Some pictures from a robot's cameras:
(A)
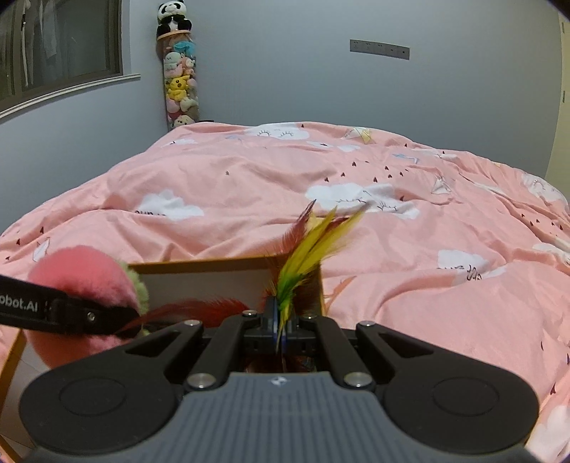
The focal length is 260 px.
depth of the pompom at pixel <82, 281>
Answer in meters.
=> 0.1 m
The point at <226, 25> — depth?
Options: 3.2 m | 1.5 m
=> 1.5 m
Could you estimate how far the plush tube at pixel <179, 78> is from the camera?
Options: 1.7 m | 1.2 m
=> 1.7 m
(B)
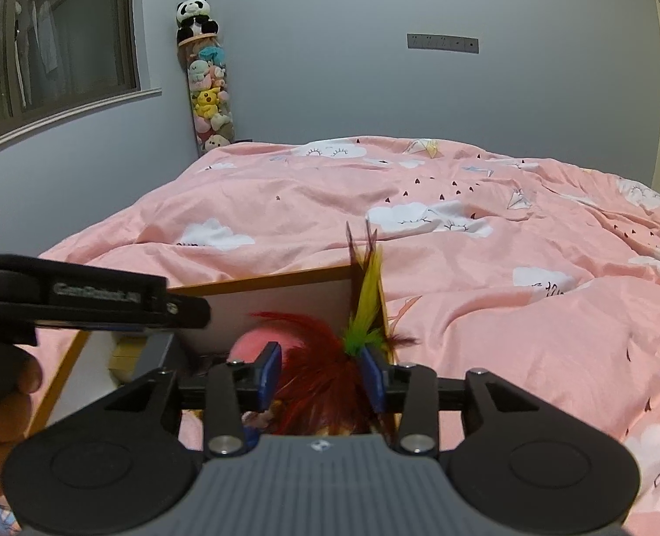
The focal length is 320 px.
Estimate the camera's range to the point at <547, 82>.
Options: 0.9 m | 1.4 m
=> 1.4 m
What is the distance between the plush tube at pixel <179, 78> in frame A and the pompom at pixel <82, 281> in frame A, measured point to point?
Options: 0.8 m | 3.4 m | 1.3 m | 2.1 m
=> 2.1 m
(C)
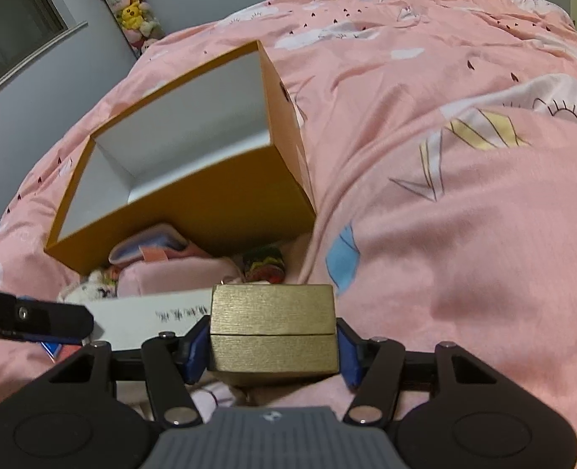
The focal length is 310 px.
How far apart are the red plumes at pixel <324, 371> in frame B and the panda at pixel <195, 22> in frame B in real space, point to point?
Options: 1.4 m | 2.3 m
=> 2.3 m
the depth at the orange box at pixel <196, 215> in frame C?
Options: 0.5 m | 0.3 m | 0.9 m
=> 0.3 m
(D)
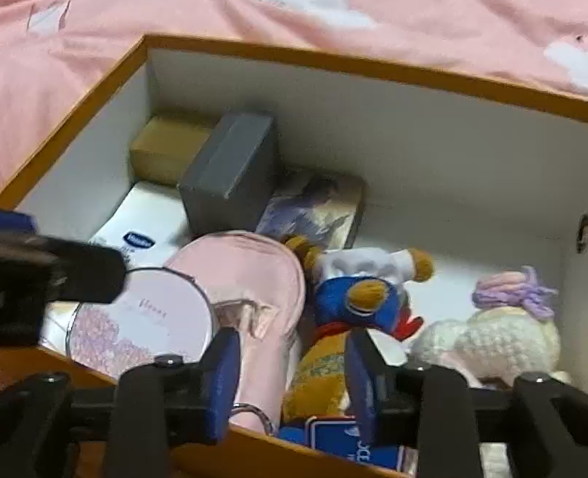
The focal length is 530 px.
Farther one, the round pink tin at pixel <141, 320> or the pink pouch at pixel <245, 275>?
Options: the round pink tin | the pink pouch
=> the pink pouch
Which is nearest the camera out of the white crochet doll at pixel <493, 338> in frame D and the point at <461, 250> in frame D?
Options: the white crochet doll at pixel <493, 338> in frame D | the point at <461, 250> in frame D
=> the white crochet doll at pixel <493, 338> in frame D
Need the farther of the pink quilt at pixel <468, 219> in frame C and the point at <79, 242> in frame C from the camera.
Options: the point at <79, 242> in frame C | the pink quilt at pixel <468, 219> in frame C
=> the point at <79, 242> in frame C
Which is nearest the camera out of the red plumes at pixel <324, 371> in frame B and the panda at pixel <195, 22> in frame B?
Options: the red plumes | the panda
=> the red plumes
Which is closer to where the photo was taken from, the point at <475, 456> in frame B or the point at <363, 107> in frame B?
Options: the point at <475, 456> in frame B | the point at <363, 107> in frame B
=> the point at <475, 456> in frame B
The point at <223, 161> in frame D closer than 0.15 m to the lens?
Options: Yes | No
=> No
